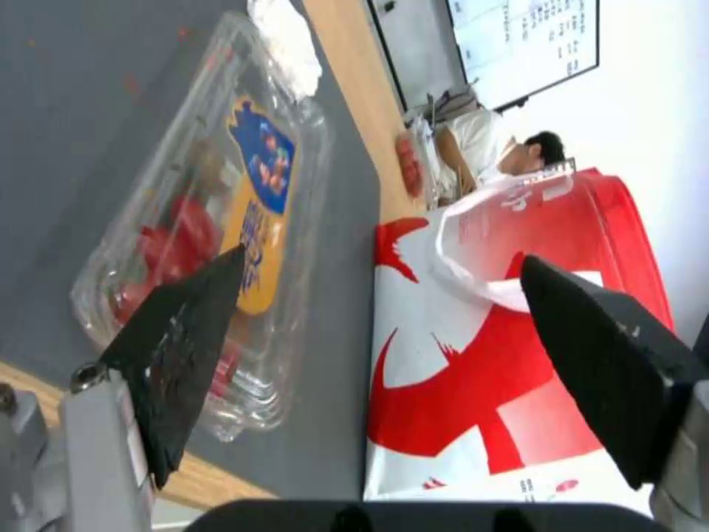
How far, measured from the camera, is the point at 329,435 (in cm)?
33.3

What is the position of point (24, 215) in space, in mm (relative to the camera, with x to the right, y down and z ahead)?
(-138, -17, 150)

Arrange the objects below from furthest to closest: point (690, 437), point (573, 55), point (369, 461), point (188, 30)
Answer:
point (573, 55), point (369, 461), point (188, 30), point (690, 437)

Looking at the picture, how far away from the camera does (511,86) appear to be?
320.6cm

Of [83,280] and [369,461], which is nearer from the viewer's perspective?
[83,280]

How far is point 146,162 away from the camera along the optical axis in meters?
0.21

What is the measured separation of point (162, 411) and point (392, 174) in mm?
639

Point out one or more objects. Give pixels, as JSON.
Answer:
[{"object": "box", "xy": [221, 222]}]

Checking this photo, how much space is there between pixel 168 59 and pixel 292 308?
16.6 cm

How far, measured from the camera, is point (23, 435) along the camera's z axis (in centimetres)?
6.5

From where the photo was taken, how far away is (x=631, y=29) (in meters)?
2.56

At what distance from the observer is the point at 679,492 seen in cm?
6.8

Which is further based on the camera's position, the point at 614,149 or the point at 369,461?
the point at 614,149

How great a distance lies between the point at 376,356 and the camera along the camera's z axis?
0.42m

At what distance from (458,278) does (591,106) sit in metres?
3.27

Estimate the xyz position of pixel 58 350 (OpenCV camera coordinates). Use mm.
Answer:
(-127, 26, 154)

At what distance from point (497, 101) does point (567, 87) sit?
621 mm

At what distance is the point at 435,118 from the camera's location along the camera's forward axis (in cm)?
229.2
